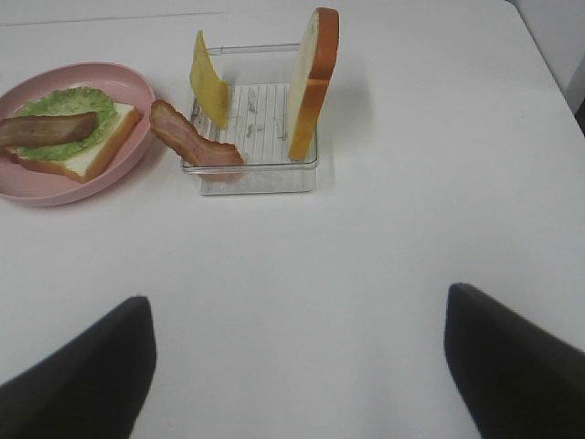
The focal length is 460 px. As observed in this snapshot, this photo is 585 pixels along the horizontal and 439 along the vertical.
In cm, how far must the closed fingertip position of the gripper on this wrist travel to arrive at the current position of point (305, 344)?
26.9

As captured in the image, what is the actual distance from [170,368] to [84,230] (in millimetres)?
173

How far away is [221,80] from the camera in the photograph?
551 mm

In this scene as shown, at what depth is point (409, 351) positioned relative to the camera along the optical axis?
36.6 cm

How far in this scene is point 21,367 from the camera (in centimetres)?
38.2

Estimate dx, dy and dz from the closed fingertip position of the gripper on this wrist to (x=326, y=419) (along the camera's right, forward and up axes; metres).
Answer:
(0.025, 0.222, -0.130)

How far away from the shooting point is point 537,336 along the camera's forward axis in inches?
3.54

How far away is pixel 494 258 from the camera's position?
0.409 meters

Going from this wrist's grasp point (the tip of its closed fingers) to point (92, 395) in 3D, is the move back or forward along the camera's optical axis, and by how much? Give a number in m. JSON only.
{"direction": "back", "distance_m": 0.034}

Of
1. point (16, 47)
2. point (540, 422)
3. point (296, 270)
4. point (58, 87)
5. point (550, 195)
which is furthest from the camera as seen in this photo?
point (16, 47)

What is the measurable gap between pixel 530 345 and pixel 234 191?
393 millimetres

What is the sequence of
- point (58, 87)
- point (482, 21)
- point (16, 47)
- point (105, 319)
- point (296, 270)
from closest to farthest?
1. point (105, 319)
2. point (296, 270)
3. point (58, 87)
4. point (482, 21)
5. point (16, 47)

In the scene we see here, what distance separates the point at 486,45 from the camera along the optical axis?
1.907 feet

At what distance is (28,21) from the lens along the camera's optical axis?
683mm

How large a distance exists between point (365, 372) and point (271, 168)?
19.6 centimetres

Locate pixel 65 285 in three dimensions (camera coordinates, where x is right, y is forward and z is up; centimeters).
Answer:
(-20.9, 42.3, -7.6)

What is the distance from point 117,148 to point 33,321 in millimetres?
198

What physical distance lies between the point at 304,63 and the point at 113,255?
258mm

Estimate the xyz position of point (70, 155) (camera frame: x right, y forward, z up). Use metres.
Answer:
(-0.232, 0.483, 0.049)

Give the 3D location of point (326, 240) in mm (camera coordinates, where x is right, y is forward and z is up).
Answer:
(33, 432, -35)

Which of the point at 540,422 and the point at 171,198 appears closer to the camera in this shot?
the point at 540,422

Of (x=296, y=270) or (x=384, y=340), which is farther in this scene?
(x=296, y=270)

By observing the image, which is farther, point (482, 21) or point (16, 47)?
point (16, 47)

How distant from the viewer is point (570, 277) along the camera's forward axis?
1.292 ft

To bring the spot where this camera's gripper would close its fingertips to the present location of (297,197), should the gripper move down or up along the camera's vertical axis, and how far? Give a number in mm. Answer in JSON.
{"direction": "up", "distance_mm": 37}

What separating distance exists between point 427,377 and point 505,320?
0.287m

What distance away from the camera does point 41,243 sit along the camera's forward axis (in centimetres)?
45.2
